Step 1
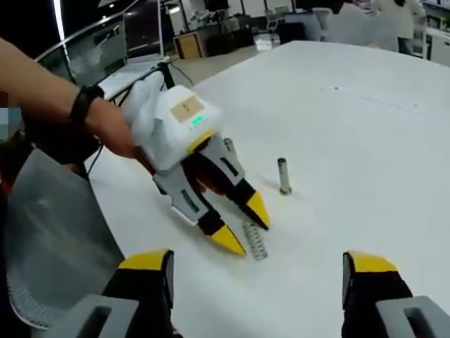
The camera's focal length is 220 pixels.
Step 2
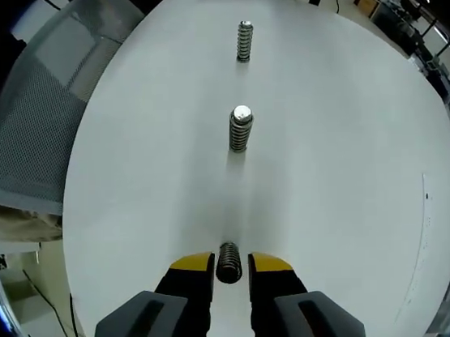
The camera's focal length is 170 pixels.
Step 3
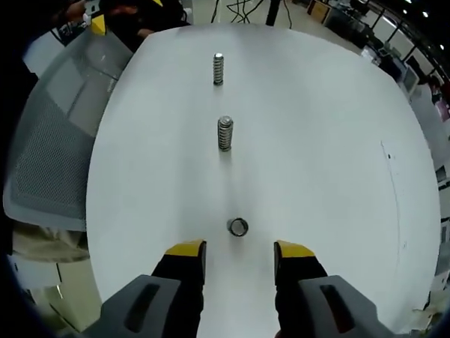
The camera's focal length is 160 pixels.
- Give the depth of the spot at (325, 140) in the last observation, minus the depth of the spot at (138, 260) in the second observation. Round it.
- 3 inches
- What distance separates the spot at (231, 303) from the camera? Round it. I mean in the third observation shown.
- 5 inches
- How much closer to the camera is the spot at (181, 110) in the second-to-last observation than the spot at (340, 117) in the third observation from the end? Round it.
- 8 inches
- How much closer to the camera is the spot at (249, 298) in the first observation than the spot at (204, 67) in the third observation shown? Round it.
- 2 inches
